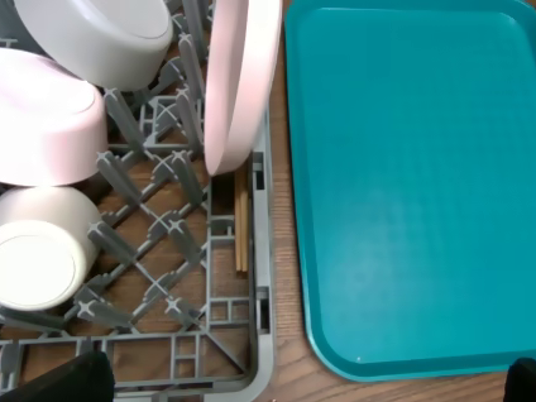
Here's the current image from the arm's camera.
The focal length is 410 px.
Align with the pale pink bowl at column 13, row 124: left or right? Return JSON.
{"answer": "left"}

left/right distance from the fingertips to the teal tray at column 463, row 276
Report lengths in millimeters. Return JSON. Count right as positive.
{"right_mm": 141}

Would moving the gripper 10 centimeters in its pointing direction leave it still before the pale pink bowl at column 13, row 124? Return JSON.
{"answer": true}

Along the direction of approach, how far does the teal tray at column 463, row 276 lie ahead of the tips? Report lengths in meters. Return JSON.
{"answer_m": 0.250}

